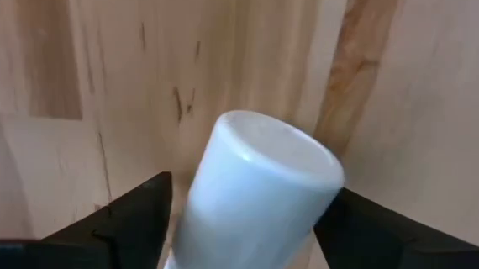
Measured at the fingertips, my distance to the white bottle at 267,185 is 0.041 metres.
